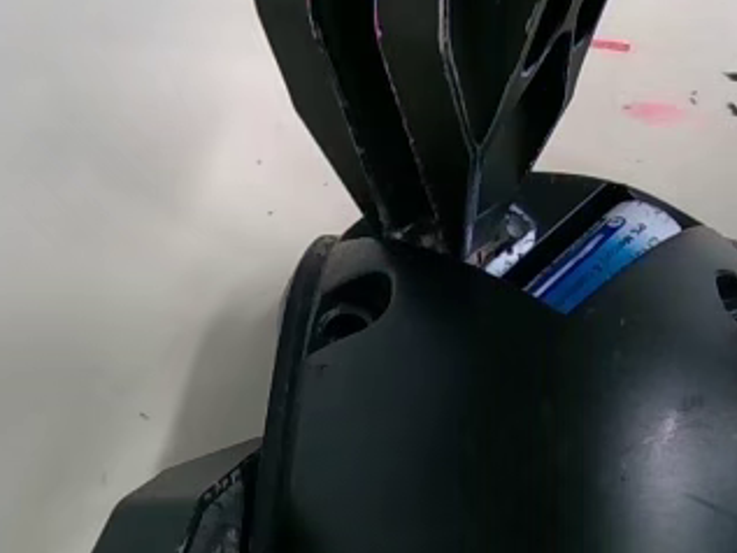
how much farther the point at 210,307 is than the receiver at 505,231 - 2.8 cm.
camera depth of the blue battery at 589,254 - 9.7 cm.
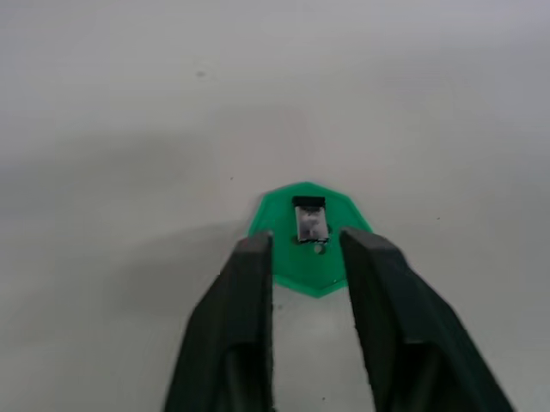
how much farther the green disc at 308,236 is than the point at 363,293 - 4.3 cm.
camera depth of the receiver at 309,218 - 12.9 cm.
